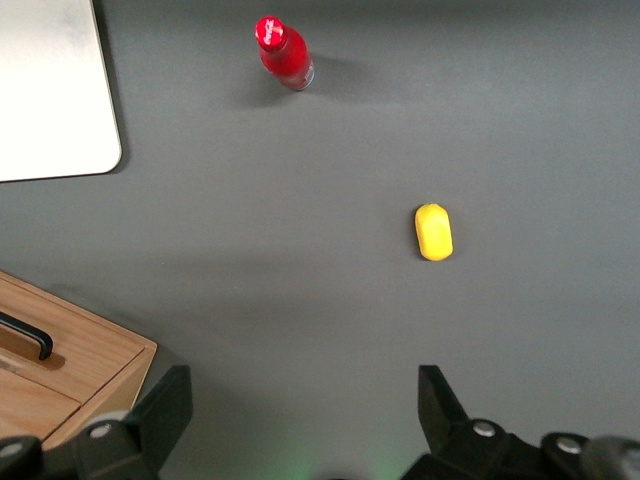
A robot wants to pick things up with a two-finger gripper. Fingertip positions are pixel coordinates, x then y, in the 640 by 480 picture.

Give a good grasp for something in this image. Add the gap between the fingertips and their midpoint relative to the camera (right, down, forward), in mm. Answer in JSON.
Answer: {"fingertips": [[409, 234], [452, 226]], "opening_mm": 63, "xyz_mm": [153, -14, 556]}

